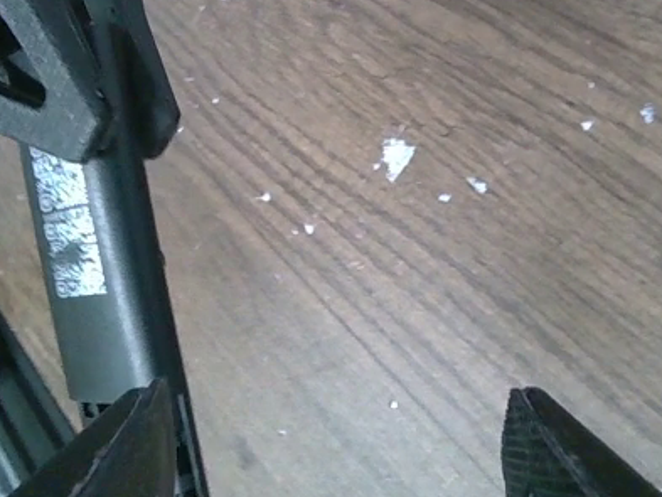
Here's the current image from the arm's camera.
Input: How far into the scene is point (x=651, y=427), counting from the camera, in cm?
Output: 25.1cm
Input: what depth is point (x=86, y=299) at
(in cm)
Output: 16.2cm
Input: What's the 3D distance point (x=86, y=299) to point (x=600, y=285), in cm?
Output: 19.5cm
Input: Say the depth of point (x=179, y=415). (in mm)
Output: 160mm
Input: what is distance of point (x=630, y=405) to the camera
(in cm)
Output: 25.5cm
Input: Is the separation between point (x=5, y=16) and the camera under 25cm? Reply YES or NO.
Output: YES
